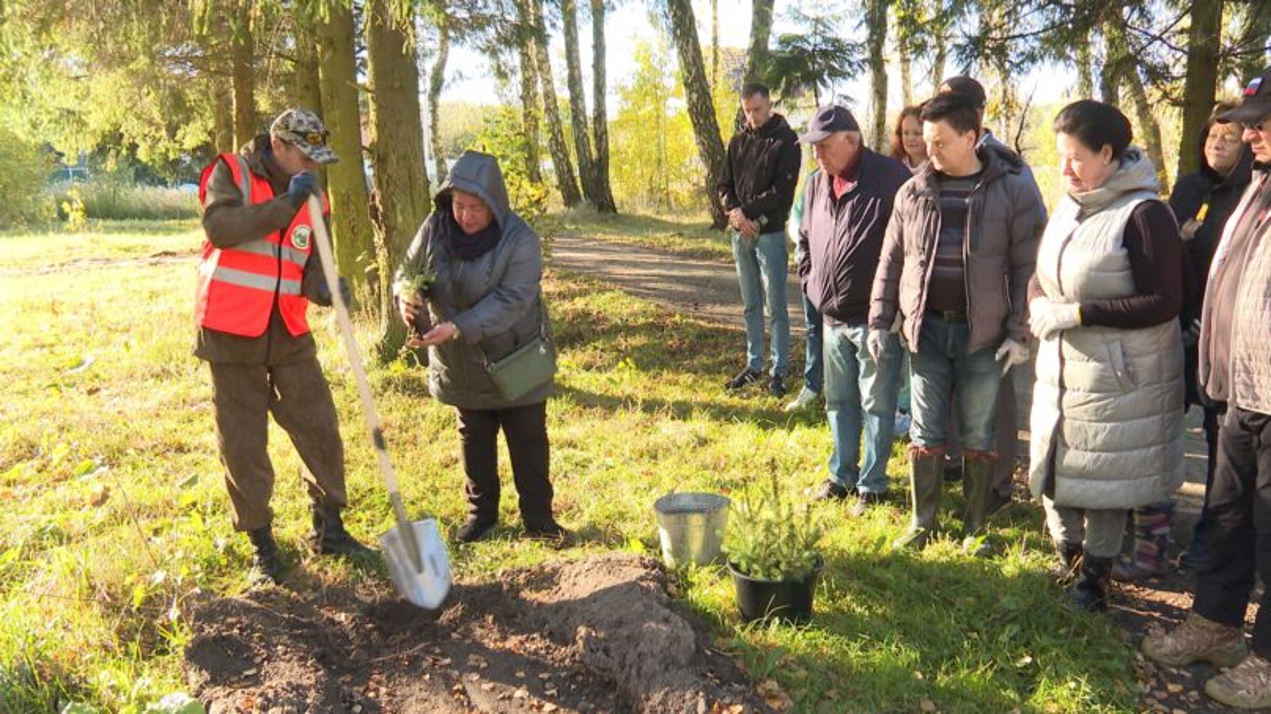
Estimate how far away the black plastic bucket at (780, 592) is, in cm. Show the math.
Opposite edges: (729, 568), (821, 568)
Physical size ≈ 35.2 cm
Apparent size = 821 − 729 = 92 px
Focal length ≈ 850 px
Distance from the camera = focal length × physical size ÷ apparent size = 850 × 35.2 ÷ 92 = 325.2 cm
